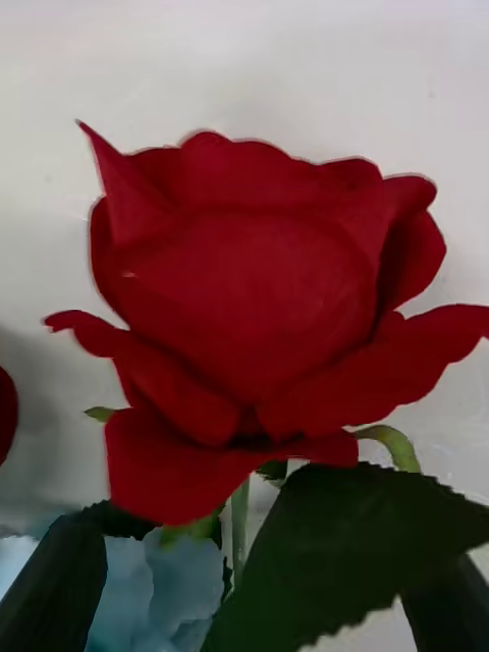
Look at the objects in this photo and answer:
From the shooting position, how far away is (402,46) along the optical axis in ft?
0.35

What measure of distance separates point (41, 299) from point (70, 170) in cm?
4.5

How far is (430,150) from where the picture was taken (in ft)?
0.36

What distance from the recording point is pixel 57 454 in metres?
0.15

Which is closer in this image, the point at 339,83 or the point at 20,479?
the point at 339,83

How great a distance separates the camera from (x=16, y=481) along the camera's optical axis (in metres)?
0.16

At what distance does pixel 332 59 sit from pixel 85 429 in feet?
0.48

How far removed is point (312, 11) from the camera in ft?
0.36

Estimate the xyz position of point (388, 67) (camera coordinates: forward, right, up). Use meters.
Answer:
(0.108, 0.041, 0.071)

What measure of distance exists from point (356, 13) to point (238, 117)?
4.1 centimetres

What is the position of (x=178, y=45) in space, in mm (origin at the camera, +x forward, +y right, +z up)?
(117, -18, 83)

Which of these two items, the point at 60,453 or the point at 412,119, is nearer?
the point at 412,119

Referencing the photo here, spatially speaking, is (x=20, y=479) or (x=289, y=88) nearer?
(x=289, y=88)

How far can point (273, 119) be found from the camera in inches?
4.57

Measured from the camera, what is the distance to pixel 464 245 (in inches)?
4.47

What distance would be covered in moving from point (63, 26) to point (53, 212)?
2.19 inches

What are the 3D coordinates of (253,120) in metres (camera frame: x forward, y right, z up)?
(0.117, 0.004, 0.061)

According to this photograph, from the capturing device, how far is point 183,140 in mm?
121

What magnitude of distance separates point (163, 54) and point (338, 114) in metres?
0.06

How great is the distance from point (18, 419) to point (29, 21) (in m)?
0.14

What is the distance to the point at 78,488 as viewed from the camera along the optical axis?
155mm
